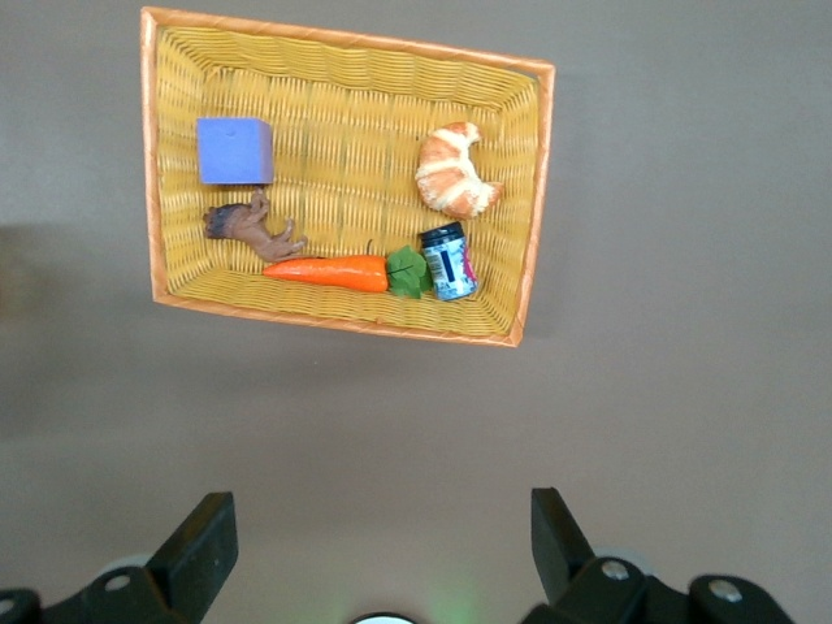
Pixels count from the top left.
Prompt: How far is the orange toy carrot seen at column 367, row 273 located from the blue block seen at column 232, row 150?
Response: About 18.2 cm

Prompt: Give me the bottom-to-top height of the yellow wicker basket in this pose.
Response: About 6.9 cm

